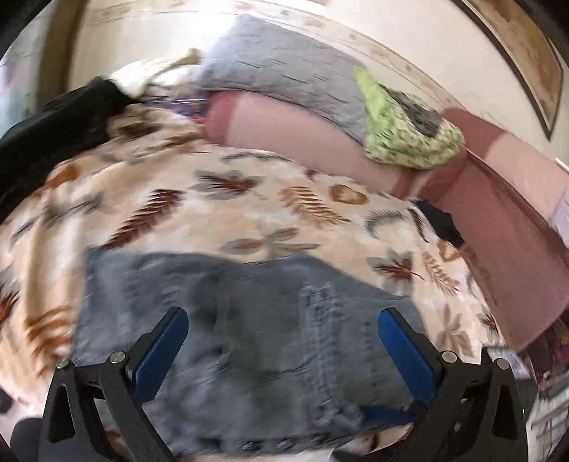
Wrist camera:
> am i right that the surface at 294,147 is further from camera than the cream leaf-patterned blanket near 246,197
Yes.
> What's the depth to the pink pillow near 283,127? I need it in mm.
Approx. 655 millimeters.
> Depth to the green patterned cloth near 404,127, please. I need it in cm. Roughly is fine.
Approx. 59 centimeters.
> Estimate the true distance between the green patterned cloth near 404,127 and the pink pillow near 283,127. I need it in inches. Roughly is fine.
Approx. 15 inches.
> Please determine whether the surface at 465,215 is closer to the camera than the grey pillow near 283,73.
No.
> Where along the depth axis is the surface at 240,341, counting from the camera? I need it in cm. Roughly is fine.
Approx. 19 centimeters.
